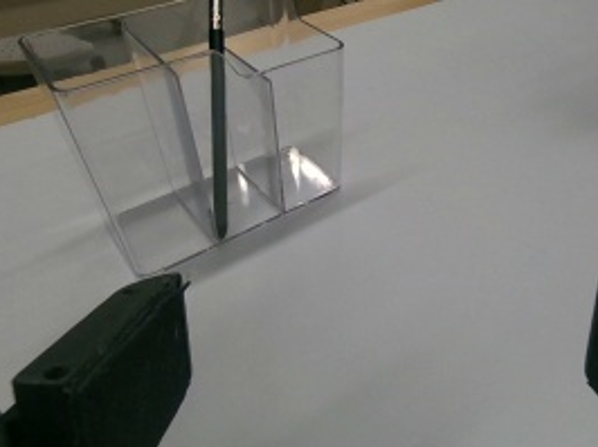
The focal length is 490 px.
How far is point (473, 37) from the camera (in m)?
0.446
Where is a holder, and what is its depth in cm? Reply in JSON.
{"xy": [129, 88], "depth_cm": 18.1}
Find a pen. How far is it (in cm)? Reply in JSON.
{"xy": [216, 25], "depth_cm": 22.9}
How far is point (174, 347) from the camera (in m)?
0.088
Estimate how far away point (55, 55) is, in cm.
20.4
